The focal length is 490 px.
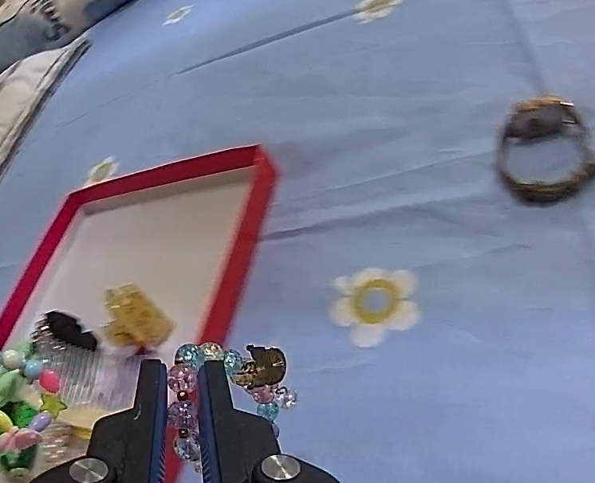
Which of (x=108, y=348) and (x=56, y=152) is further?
(x=56, y=152)

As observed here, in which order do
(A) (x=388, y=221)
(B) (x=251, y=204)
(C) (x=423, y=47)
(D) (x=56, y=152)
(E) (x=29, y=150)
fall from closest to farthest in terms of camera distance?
(A) (x=388, y=221), (B) (x=251, y=204), (C) (x=423, y=47), (D) (x=56, y=152), (E) (x=29, y=150)

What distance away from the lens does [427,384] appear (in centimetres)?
20.7

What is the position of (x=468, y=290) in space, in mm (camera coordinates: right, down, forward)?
(84, 23, 228)

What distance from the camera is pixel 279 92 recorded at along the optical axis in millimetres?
403

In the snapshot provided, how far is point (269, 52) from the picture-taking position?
0.45 metres

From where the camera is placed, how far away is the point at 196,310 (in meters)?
0.30

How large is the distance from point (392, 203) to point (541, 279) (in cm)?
10.1

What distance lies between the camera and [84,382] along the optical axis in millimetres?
273

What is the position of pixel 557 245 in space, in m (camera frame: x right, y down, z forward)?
(0.130, 0.001, 0.219)

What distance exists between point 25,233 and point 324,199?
346 millimetres

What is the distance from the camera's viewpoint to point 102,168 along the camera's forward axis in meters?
0.47

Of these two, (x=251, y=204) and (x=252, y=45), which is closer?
(x=251, y=204)

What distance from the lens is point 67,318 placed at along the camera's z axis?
1.045 feet

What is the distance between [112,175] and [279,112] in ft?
0.60

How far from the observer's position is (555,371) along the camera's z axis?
0.602 ft

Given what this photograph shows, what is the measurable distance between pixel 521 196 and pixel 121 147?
0.39m

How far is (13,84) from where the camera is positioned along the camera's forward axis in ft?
2.30

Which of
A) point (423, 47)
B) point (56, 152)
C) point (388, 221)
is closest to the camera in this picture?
point (388, 221)

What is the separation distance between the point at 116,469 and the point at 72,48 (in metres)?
0.87

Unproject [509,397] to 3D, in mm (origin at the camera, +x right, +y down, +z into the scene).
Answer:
(92, 63, 187)

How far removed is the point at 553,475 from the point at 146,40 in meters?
0.69
